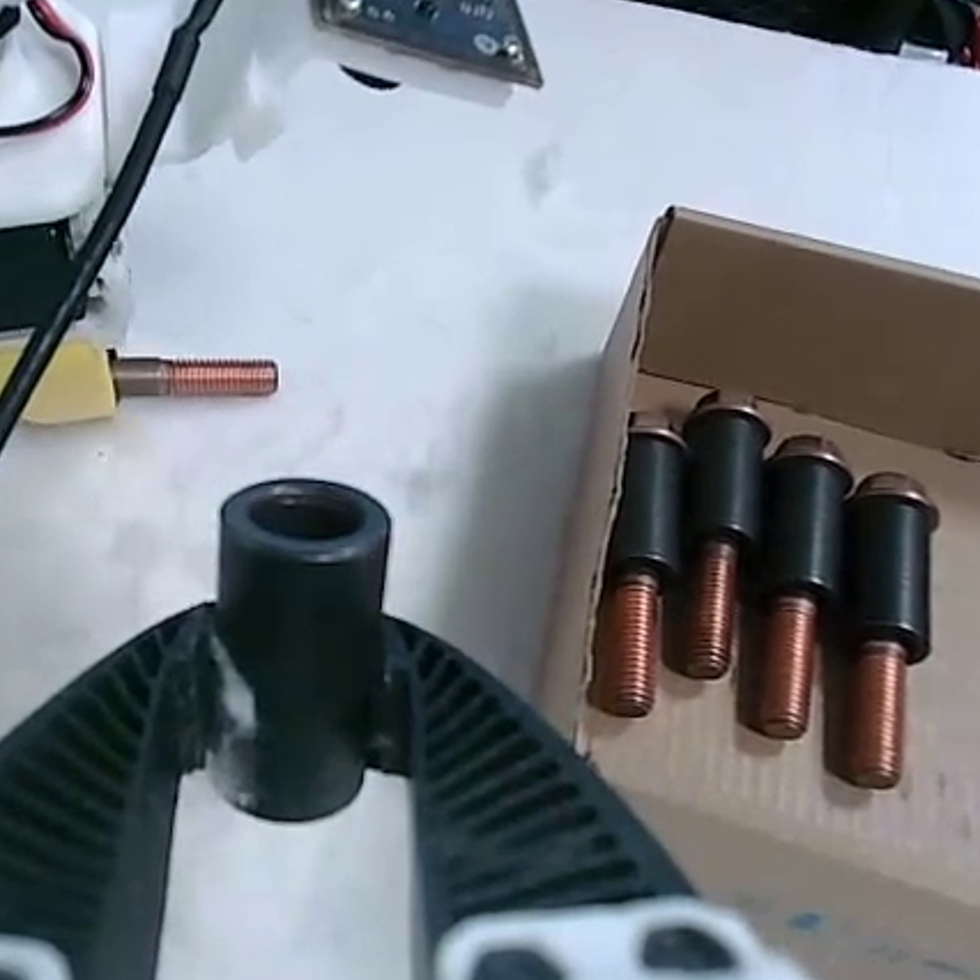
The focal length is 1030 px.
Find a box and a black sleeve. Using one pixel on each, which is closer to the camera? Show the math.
Box: pixel (960, 458), depth ≈ 26.6 cm
Black sleeve: pixel (302, 631), depth ≈ 11.9 cm
Compare the depths: 11.9 < 26.6
Closer to the camera: black sleeve
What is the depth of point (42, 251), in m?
0.180
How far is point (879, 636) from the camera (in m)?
0.218
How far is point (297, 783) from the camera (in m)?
0.128
